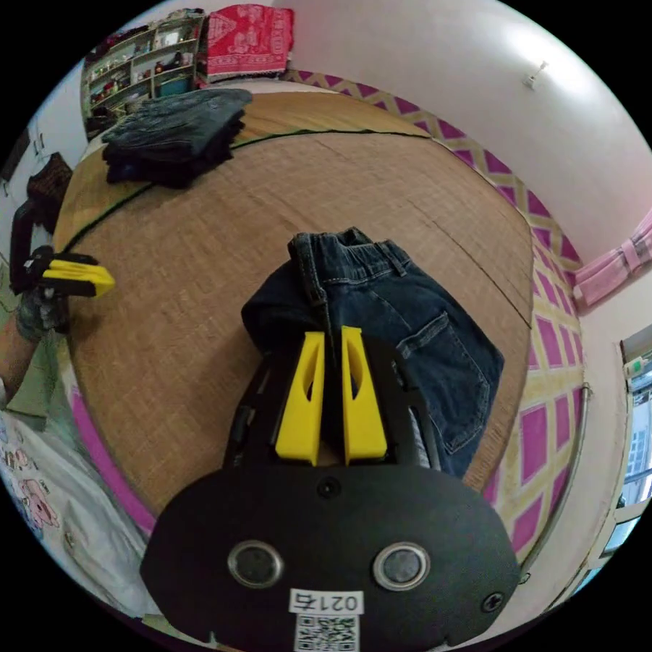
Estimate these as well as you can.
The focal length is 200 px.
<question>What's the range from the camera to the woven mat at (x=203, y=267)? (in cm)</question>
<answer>29.0cm</answer>
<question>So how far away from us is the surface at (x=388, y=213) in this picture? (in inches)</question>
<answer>17.7in</answer>
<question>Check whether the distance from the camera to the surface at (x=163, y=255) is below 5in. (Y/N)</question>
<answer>N</answer>
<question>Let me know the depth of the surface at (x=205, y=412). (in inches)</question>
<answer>8.5in</answer>
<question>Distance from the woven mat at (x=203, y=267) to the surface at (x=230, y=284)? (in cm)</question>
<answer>6.1cm</answer>
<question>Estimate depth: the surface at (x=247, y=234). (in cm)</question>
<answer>33.1cm</answer>
